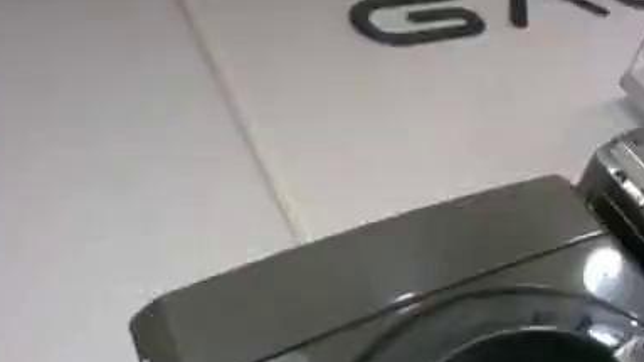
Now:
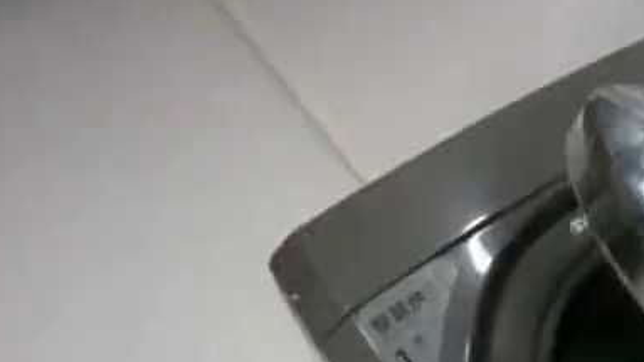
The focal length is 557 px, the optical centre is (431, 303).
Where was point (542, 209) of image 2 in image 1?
[408, 321]
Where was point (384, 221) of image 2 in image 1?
[252, 304]
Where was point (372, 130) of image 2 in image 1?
[314, 189]
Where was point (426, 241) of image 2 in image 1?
[289, 332]
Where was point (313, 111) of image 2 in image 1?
[261, 159]
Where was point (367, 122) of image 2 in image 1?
[311, 180]
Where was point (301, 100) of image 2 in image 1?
[253, 145]
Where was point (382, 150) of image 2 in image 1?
[320, 210]
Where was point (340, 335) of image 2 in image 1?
out of view
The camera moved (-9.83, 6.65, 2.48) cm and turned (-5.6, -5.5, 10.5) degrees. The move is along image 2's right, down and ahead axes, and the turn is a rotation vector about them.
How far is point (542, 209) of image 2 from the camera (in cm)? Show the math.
Match in image 1: (408, 321)
Lens distortion: small
With the camera's turn undone = (408, 321) rotated by (5.6, 5.5, -10.5) degrees = (460, 266)
Parallax in x = 460 − 542 = -82 px
Pixels from centre = 460 − 431 = 29 px
Depth = (focal length × move right − pixels from centre × move ahead) / parallax = (557 × (-9.83) − 29 × 2.48) / (-82) = (-5475.31 − 71.92) / (-82) = -5547.23 / (-82) = 67.6 cm
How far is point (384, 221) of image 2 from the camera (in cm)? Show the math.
Match in image 1: (252, 304)
Lens distortion: small
With the camera's turn undone = (252, 304) rotated by (5.6, 5.5, -10.5) degrees = (307, 277)
Parallax in x = 307 − 384 = -77 px
Pixels from centre = 307 − 431 = -124 px
Depth = (focal length × move right − pixels from centre × move ahead) / parallax = (557 × (-9.83) − (-124) × 2.48) / (-77) = (-5475.31 − (-307.52)) / (-77) = -5167.79 / (-77) = 67.1 cm
